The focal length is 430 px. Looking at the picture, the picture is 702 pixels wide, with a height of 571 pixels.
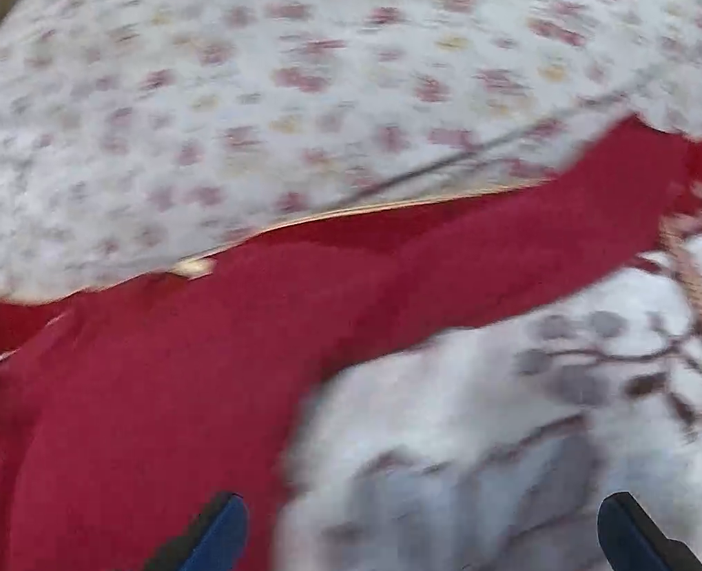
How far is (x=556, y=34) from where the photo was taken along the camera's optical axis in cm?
35.2

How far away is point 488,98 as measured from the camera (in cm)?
37.5

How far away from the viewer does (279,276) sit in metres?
0.364

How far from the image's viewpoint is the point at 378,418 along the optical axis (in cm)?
22.6

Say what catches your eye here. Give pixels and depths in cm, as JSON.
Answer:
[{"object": "white blanket", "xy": [466, 517], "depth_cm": 17.0}]

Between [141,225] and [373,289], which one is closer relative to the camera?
[373,289]

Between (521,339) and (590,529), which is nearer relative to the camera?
(590,529)

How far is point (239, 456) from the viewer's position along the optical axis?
0.737ft

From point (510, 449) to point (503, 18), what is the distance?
42.1 centimetres

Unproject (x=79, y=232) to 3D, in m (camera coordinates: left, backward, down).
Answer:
(0.389, -0.516, -0.094)

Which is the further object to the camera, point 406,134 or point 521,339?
point 406,134

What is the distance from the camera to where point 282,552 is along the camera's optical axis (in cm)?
17.9

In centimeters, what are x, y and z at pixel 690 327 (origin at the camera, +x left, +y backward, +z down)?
(-21.8, -21.1, 1.7)

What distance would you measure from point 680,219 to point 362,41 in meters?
0.352

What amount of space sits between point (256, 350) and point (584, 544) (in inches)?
9.18

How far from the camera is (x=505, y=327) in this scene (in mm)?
259

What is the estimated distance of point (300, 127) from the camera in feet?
1.382

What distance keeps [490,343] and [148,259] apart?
0.438 meters
